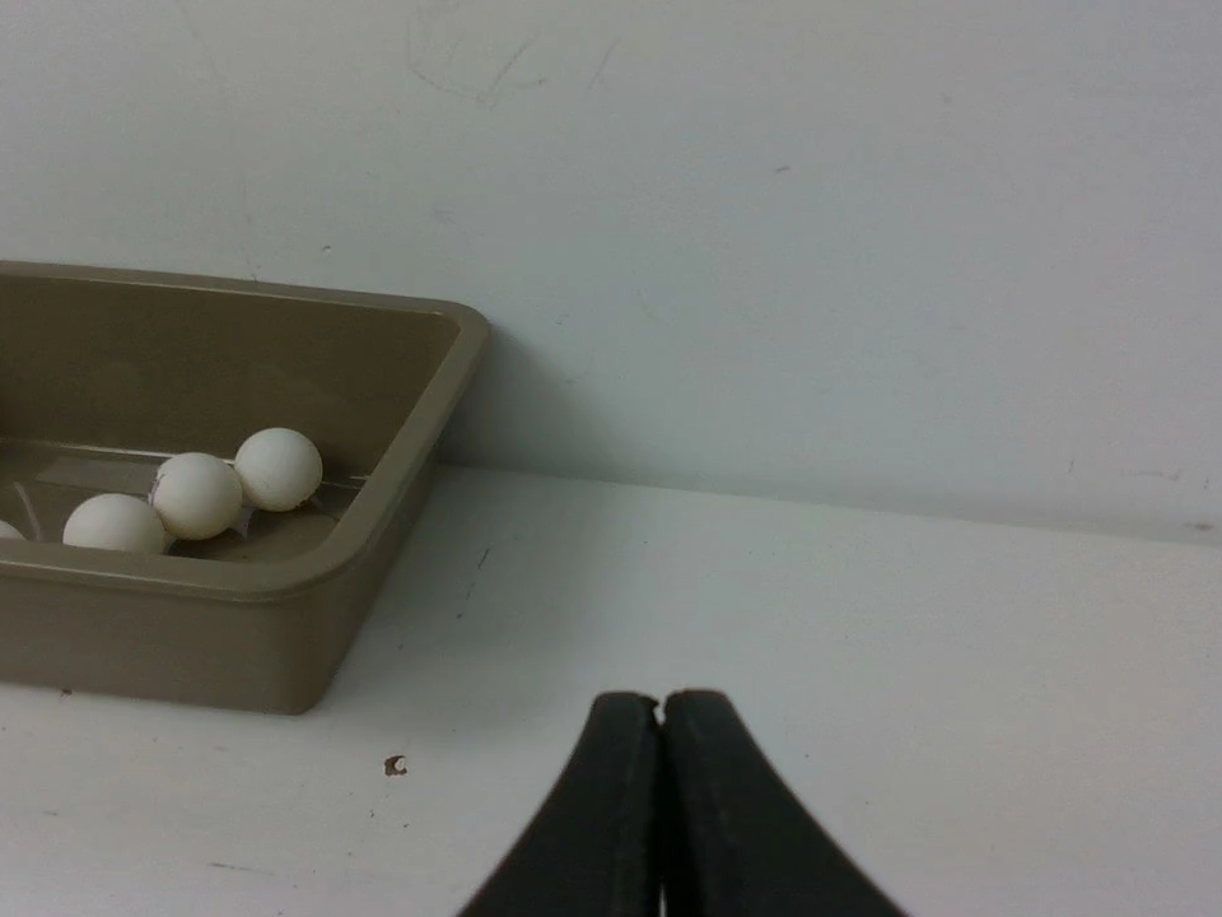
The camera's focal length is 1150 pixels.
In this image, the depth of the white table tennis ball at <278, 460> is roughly 54.2 centimetres.
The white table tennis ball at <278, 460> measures 3.8 centimetres across.
